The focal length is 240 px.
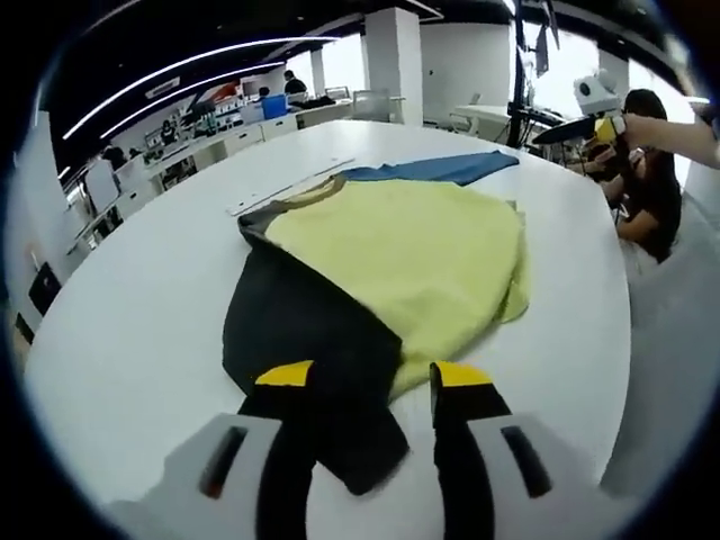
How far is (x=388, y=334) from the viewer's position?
6.13 inches

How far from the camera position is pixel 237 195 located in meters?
0.416

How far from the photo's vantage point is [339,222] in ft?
0.947

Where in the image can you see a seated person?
(653, 179)

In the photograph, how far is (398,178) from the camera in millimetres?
389

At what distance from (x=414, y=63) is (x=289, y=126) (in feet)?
10.075

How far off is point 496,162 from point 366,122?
67.0 centimetres

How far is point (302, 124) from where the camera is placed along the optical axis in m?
2.290

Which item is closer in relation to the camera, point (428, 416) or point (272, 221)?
point (428, 416)

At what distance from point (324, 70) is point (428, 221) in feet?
20.766

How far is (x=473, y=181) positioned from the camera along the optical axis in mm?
379

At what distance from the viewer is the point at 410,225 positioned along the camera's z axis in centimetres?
27.1

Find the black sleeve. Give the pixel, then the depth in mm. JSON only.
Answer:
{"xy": [309, 349], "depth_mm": 152}

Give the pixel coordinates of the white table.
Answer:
[124,338]

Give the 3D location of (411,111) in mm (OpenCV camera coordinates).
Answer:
(742, -2862, 3746)

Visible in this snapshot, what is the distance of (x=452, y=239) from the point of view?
240 mm

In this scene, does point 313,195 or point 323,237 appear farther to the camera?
point 313,195

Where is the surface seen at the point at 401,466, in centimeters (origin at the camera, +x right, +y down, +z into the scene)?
(1.8, 12.2, 10.4)

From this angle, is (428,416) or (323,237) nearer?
(428,416)

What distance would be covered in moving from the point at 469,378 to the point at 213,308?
0.780 ft
